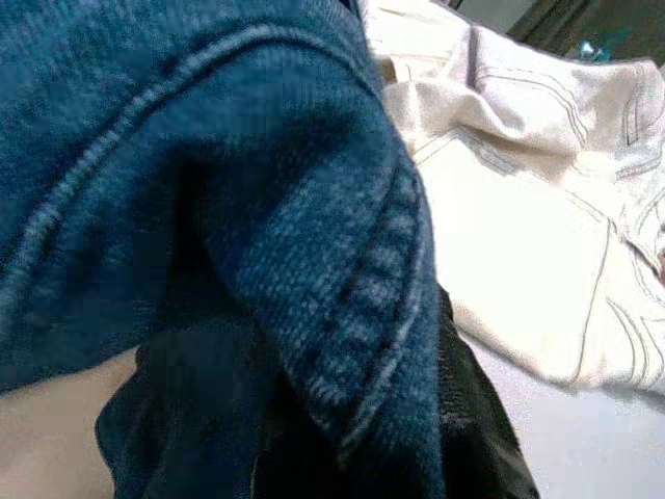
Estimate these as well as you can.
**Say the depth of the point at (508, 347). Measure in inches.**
That's 9.0 in.

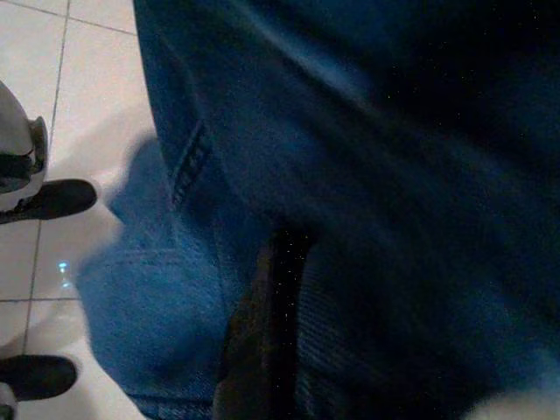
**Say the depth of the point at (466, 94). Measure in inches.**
That's 2.7 in.

